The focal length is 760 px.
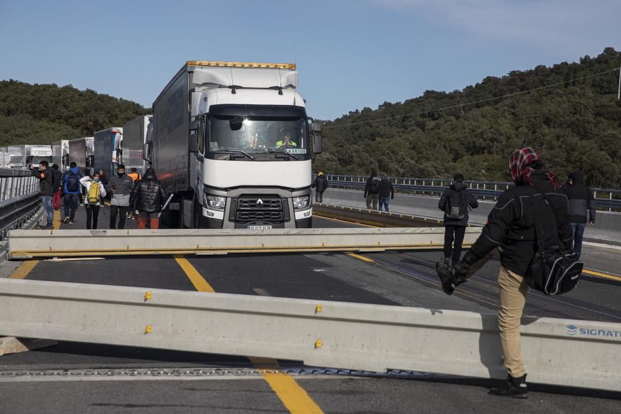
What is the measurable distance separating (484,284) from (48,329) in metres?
7.37

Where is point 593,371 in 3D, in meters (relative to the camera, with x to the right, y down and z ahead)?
(2.13, 1.24, 5.73)

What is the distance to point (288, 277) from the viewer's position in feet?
40.4

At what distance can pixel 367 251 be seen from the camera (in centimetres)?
1611

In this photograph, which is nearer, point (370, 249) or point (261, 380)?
point (261, 380)

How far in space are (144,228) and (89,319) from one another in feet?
33.2

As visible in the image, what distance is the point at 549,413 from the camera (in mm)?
5398

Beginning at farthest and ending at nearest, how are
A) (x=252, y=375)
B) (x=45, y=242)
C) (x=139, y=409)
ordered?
(x=45, y=242)
(x=252, y=375)
(x=139, y=409)

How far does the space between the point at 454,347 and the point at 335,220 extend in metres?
22.4

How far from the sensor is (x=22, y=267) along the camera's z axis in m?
13.1

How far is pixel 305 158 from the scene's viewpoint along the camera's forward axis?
1636cm

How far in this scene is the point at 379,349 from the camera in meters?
6.09

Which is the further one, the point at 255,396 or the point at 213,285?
the point at 213,285

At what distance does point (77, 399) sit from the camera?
553 cm

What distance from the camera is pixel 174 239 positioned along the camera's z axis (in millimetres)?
14805

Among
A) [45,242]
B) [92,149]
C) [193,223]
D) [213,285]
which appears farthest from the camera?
[92,149]

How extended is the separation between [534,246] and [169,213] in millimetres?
17120

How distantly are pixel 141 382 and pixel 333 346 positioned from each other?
155 cm

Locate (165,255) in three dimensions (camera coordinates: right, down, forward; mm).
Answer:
(-2880, 962, 15078)

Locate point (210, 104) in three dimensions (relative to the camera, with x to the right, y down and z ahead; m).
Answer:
(-2.16, -2.21, 16.36)

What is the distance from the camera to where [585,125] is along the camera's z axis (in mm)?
73688

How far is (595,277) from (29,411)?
10.9 m
